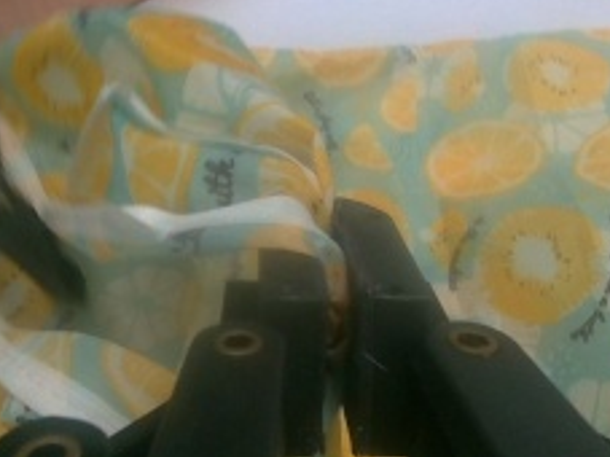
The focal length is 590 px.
Input: What's the as-the-crow-flies distance from pixel column 428, row 221 to the bag @ column 560, row 165?
A) 5.7 centimetres
B) 8.2 centimetres
Output: A
Input: Has the bag @ column 560, row 165 got more than 50 centimetres of space between it and the camera?
A) No
B) Yes
Output: A
Input: Need to know if pixel column 318, row 98 is further from the camera than pixel column 248, row 302.
A) No
B) Yes
Output: B
Input: How far away does pixel column 1, row 9 sit from the point where this was shot?
A) 16.9 centimetres
B) 32.0 centimetres
Output: B
Input: What depth would a depth sensor at the camera report for pixel column 428, row 221?
A) 13.8 centimetres
B) 25.2 centimetres
Output: B
Input: Depth reading at pixel column 342, row 28?
A) 21.5 centimetres
B) 34.8 centimetres
Output: B
Input: Need depth of pixel column 374, row 49 from the camera.
A) 30.1 centimetres
B) 3.8 centimetres
C) 15.1 centimetres
D) 7.6 centimetres
Output: A
Input: How far away does pixel column 557, row 4 sit from the point where this was shot?
A) 51.2 centimetres
B) 34.3 centimetres
Output: B
